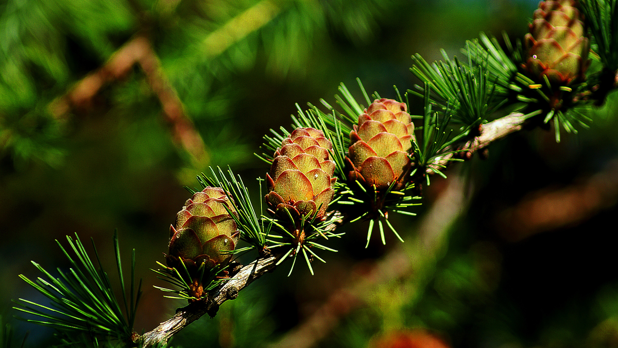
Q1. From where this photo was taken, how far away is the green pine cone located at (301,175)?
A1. 5.6 inches.

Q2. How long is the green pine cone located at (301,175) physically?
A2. 1.1 inches.

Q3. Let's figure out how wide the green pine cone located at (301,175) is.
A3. 0.8 inches.

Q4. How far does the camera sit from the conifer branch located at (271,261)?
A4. 5.7 inches.

